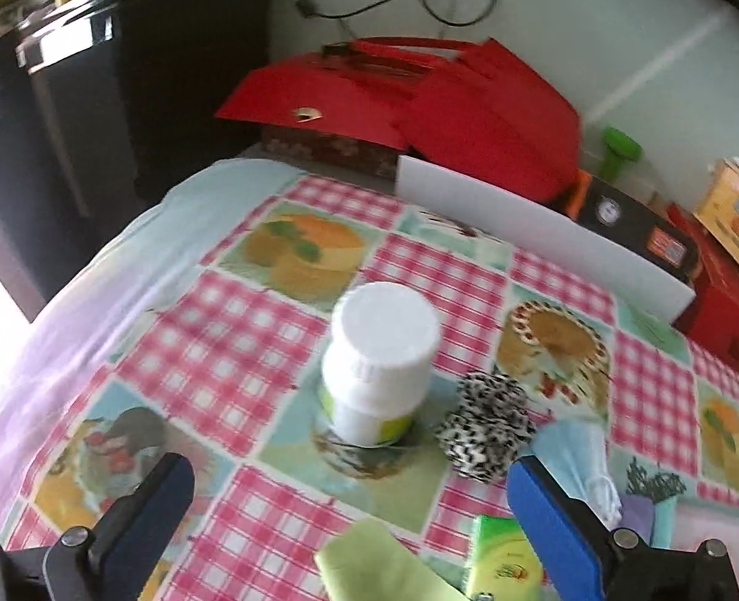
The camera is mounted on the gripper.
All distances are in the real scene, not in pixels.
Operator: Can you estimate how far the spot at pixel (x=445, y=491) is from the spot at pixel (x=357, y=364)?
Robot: 0.119 m
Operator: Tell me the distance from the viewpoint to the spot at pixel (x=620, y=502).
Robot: 0.186 m
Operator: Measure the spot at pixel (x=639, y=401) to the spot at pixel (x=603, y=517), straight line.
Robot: 0.136 m
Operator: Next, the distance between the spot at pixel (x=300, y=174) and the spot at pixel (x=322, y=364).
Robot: 0.256 m
